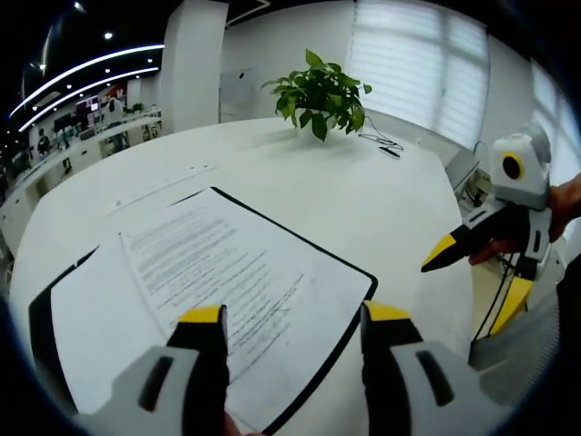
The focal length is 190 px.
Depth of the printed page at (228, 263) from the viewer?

I'd estimate 19.3 cm.

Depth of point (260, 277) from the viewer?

I'd estimate 18.4 cm.

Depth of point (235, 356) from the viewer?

I'd estimate 11.7 cm.

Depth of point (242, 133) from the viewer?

I'd estimate 74.7 cm.

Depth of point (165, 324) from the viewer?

I'd estimate 12.4 cm.

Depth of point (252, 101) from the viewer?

I'd estimate 264.8 cm.

